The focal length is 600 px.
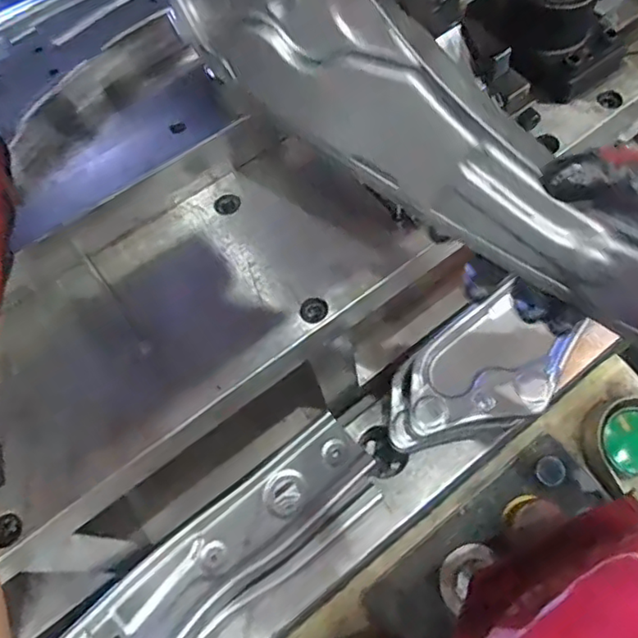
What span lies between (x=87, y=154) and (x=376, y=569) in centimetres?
45.5

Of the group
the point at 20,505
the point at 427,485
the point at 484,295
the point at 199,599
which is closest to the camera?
the point at 484,295

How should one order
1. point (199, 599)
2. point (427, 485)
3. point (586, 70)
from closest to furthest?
point (586, 70)
point (199, 599)
point (427, 485)

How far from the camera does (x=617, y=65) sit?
1.597ft

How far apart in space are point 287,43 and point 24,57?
27.2 cm

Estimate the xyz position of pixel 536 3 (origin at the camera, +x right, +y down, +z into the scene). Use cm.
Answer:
(17.8, -25.7, 46.0)

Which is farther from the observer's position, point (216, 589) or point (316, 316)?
point (216, 589)

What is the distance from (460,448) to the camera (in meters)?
0.619

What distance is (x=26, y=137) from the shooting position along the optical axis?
0.453 m

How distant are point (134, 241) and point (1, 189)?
0.152 m

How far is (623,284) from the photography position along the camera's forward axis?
0.311 m

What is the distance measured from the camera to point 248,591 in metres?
0.569

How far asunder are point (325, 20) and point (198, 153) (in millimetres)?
218

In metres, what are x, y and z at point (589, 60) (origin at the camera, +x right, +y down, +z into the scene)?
(0.228, -0.219, 0.476)

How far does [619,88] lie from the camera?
49.5 cm

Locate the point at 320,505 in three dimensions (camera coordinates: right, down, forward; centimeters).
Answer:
(0.4, 17.4, 59.0)

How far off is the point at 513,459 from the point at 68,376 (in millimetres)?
428

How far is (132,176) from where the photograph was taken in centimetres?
48.8

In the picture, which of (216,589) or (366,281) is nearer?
(366,281)

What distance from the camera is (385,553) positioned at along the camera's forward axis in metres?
0.602

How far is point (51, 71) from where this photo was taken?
476 mm

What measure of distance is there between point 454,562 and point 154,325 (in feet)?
1.182

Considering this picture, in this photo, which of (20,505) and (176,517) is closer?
(20,505)
